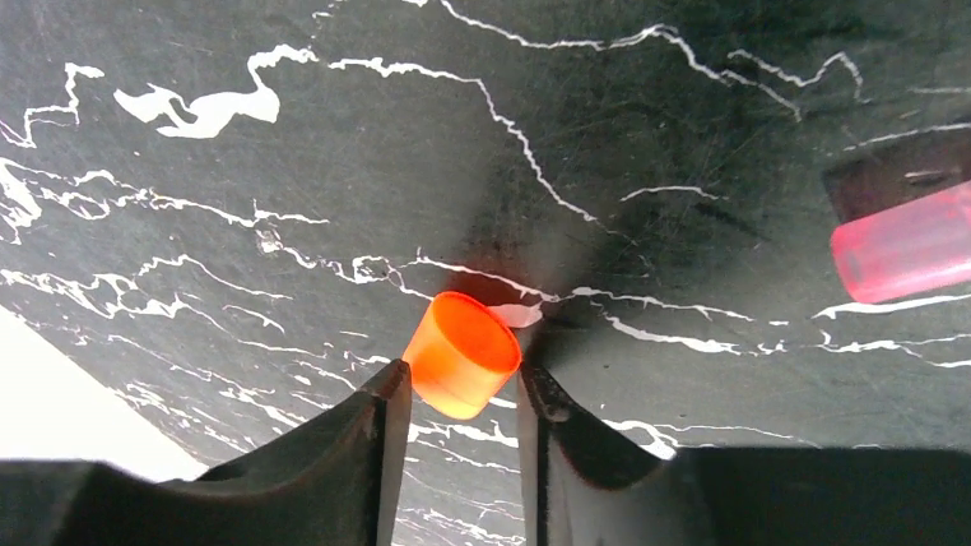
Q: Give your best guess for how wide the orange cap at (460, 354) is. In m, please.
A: roughly 0.025 m
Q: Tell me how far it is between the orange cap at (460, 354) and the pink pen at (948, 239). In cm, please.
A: roughly 9.0 cm
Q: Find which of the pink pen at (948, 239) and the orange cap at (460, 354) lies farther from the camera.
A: the orange cap
